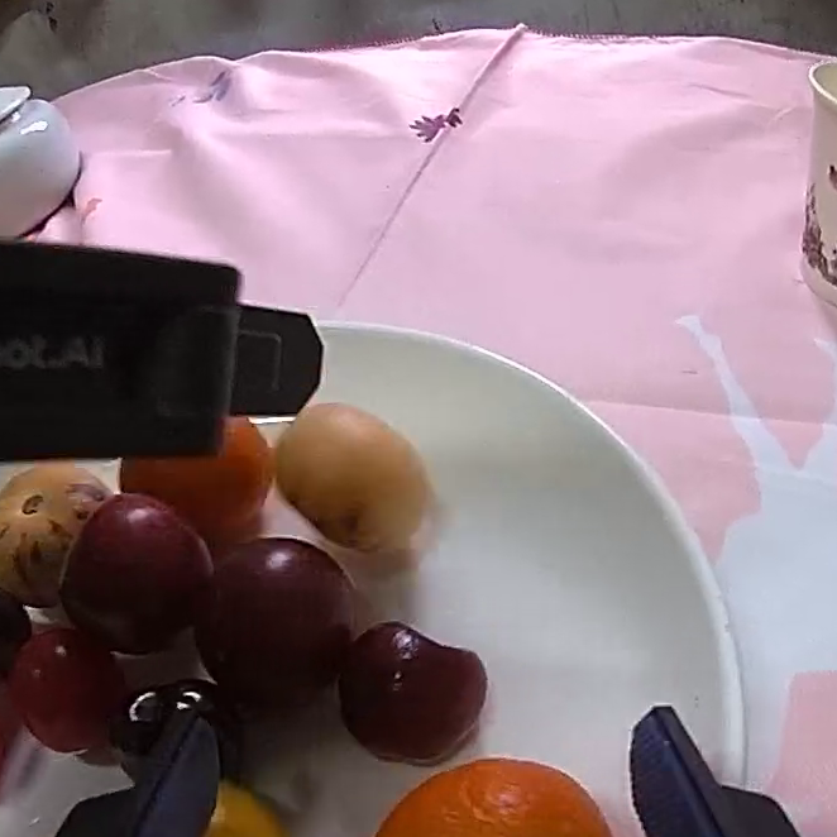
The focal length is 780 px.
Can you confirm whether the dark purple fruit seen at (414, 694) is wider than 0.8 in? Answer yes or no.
Yes
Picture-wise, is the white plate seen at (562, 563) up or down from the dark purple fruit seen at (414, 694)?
up
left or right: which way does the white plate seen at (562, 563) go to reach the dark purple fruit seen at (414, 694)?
left
